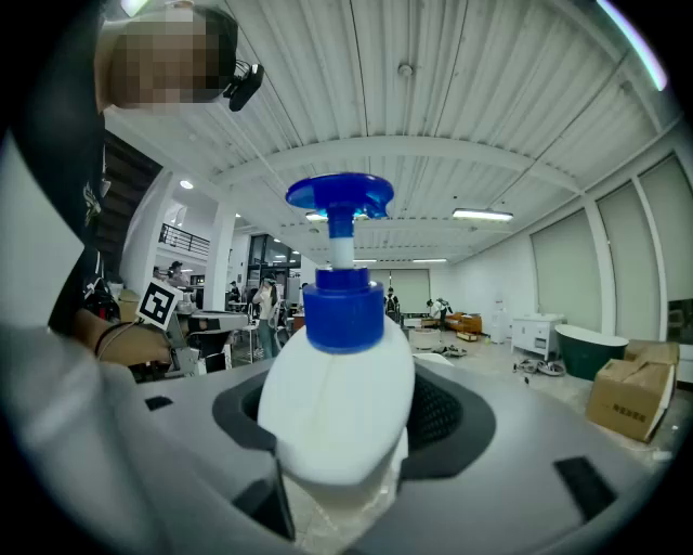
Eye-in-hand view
real distance the point at (486, 268) to the point at (274, 190): 18.7 ft
real distance the point at (441, 181) to the point at (261, 156): 7.8 ft
real distance the point at (495, 218) to the point at (498, 330): 9.4 ft
less depth (the point at (269, 248) vs the point at (495, 218)): the point at (495, 218)
the point at (498, 330) camera distance: 10.5 ft
